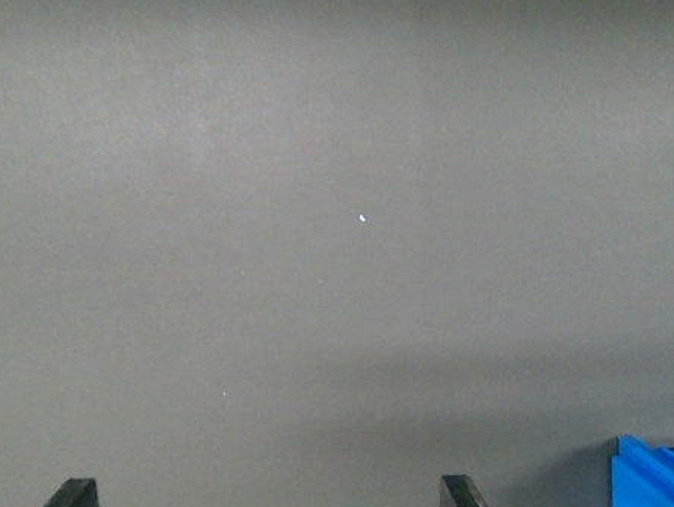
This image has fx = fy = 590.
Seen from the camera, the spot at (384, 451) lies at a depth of 23.4 in.
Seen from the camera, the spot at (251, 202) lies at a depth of 22.6 in.
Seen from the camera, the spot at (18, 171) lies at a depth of 22.2 in.
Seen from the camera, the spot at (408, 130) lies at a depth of 22.7 in.
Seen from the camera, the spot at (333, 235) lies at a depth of 22.8 in.
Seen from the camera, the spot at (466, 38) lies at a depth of 22.5 in.
